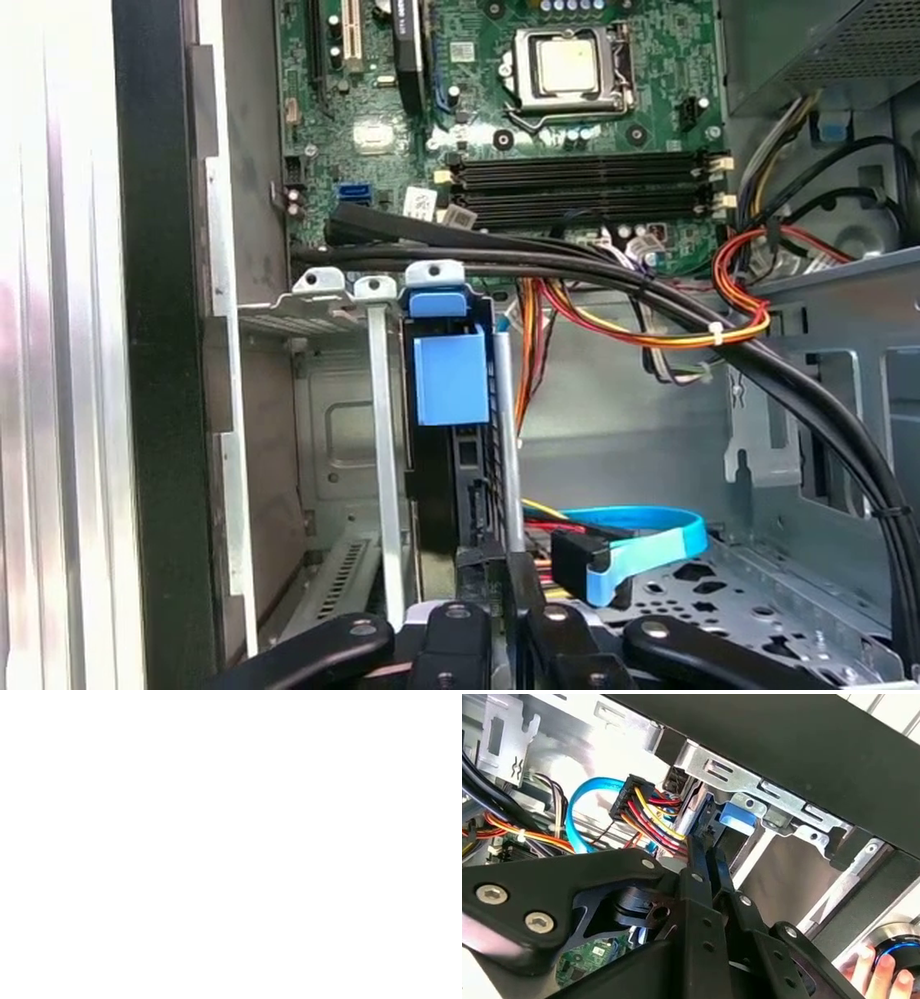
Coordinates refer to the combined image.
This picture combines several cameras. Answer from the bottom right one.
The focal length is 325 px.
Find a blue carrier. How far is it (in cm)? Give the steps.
Pixel: (736, 819)
Endpoints: (721, 811), (755, 826)
Size in pixels = √((755 − 721)² + (826 − 811)²) = 37 px
Physical size ≈ 1.7 cm
Distance from the camera = focal length × physical size / size in pixels = 325 × 1.7 / 37 = 14.9 cm
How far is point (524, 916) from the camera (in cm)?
7.0
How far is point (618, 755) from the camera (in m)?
0.29
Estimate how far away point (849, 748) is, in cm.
11.9
